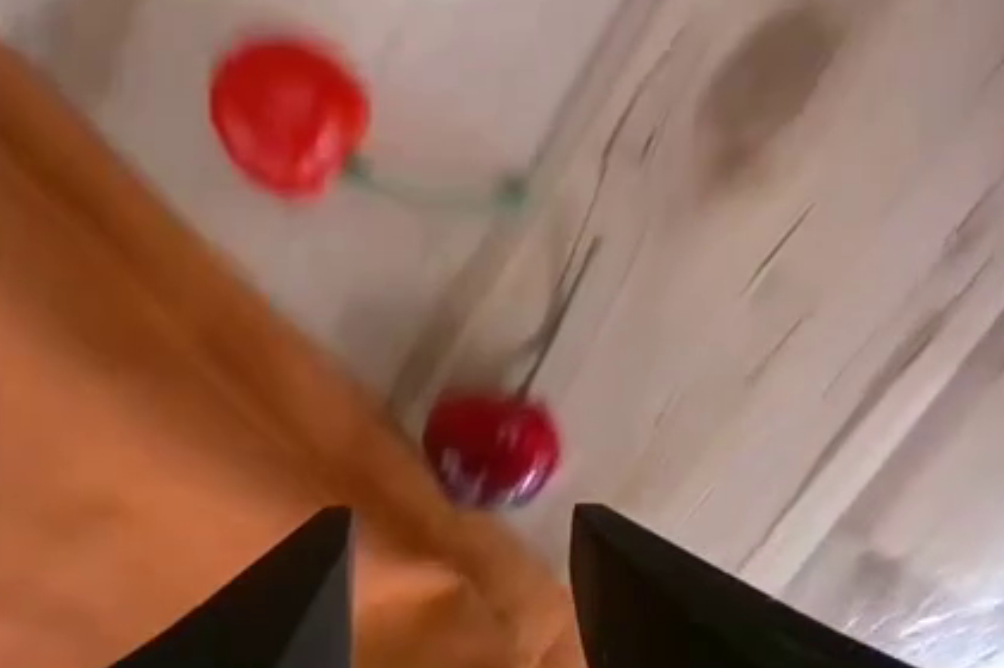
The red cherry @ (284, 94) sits 116 mm from the camera.
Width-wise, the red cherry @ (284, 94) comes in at 23 mm.
